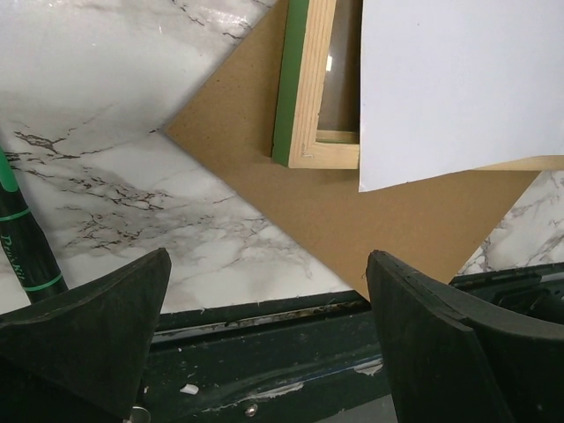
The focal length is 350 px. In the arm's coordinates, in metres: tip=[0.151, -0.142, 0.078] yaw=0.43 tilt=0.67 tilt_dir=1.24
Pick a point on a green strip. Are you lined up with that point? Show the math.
Green strip: at (54, 281)
Going straight down, the gripper lands at: (218, 207)
Gap right in the picture ~ -0.088 m
Gap up in the picture ~ -0.017 m
Picture right, in the arm's axes = (cos(yaw), sin(yaw)) = (cos(0.43), sin(0.43)) = (0.909, 0.417)
Picture up, in the arm's axes = (-sin(yaw), cos(yaw)) = (-0.417, 0.909)
Move = gap right * picture right + gap up * picture up = -0.088 * (0.909, 0.417) + (-0.017) * (-0.417, 0.909) = (-0.073, -0.052) m
Goal = tip + move = (0.151, -0.142) + (-0.073, -0.052) = (0.078, -0.194) m
Length of the move = sqrt((-0.073)**2 + (-0.052)**2) = 0.090 m
Lined up (within 0.02 m)? 0.090 >= 0.02, so no
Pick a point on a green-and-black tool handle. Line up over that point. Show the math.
Green-and-black tool handle: at (26, 247)
Going straight down, the gripper lands at: (218, 207)
Gap right in the picture ~ -0.094 m
Gap up in the picture ~ 0.004 m
Picture right, in the arm's axes = (cos(yaw), sin(yaw)) = (cos(0.43), sin(0.43)) = (0.909, 0.417)
Picture up, in the arm's axes = (-sin(yaw), cos(yaw)) = (-0.417, 0.909)
Move = gap right * picture right + gap up * picture up = -0.094 * (0.909, 0.417) + 0.004 * (-0.417, 0.909) = (-0.087, -0.036) m
Goal = tip + move = (0.151, -0.142) + (-0.087, -0.036) = (0.064, -0.178) m
Length of the move = sqrt((-0.087)**2 + (-0.036)**2) = 0.094 m
Already lined up (within 0.02 m)? 0.094 >= 0.02, so no
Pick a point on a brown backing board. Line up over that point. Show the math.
Brown backing board: at (432, 222)
Going straight down, the gripper lands at: (218, 207)
Gap right in the picture ~ 0.187 m
Gap up in the picture ~ -0.048 m
Picture right, in the arm's axes = (cos(yaw), sin(yaw)) = (cos(0.43), sin(0.43)) = (0.909, 0.417)
Picture up, in the arm's axes = (-sin(yaw), cos(yaw)) = (-0.417, 0.909)
Move = gap right * picture right + gap up * picture up = 0.187 * (0.909, 0.417) + (-0.048) * (-0.417, 0.909) = (0.190, 0.034) m
Goal = tip + move = (0.151, -0.142) + (0.190, 0.034) = (0.341, -0.108) m
Length of the move = sqrt(0.190**2 + 0.034**2) = 0.193 m
Already lined up (within 0.02 m)? 0.193 >= 0.02, so no
